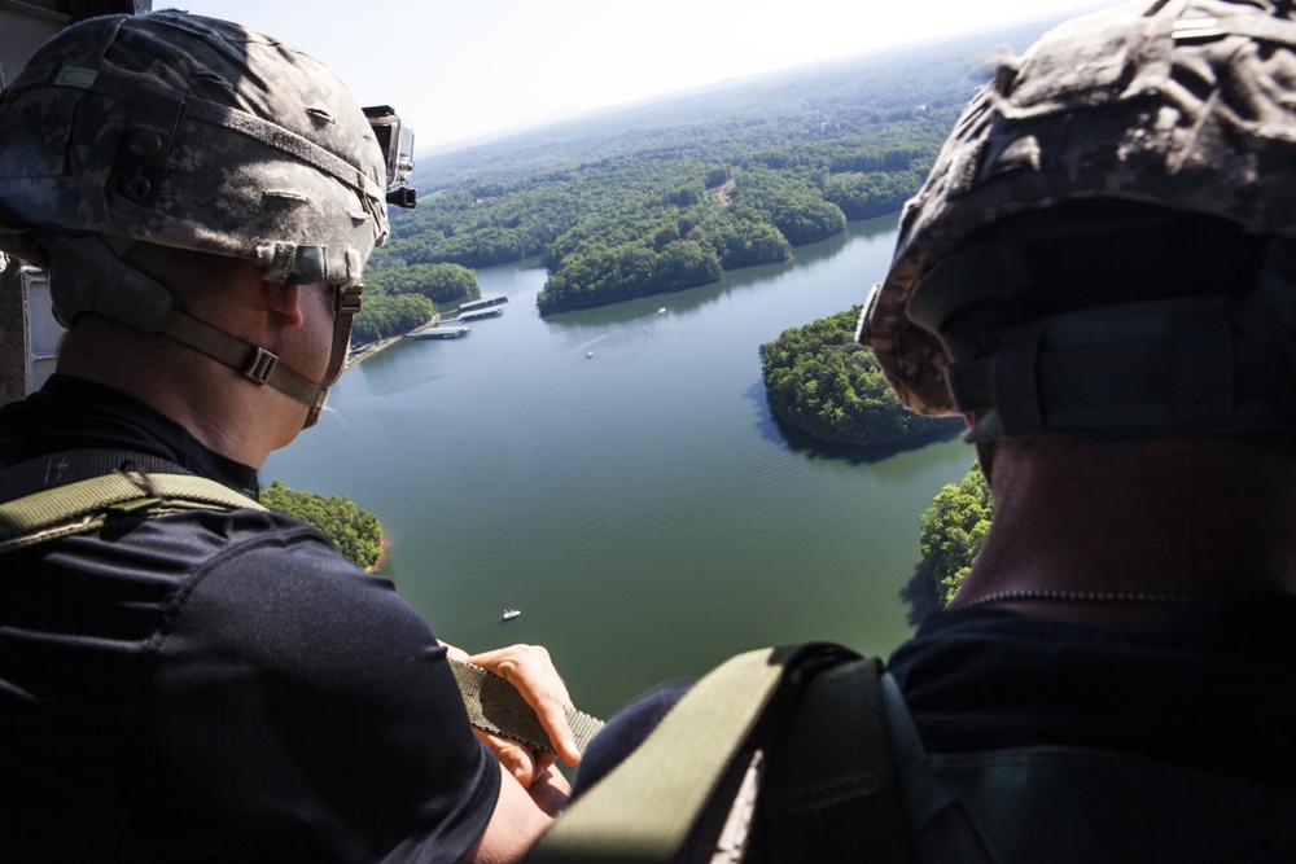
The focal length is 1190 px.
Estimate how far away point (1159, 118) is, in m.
0.58
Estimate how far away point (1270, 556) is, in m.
0.57
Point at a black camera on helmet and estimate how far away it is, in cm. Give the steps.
Position in the image: (394, 153)
Opposite edges: (382, 105), (407, 206)
Size in the image = sqrt((407 - 382)^2 + (206 - 105)^2) = 104 px
Actual size ≈ 6.5 cm
Depth = focal length * actual size / size in the image = 1190 * 6.5 / 104 = 74.4 cm
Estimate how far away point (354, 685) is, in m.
0.61
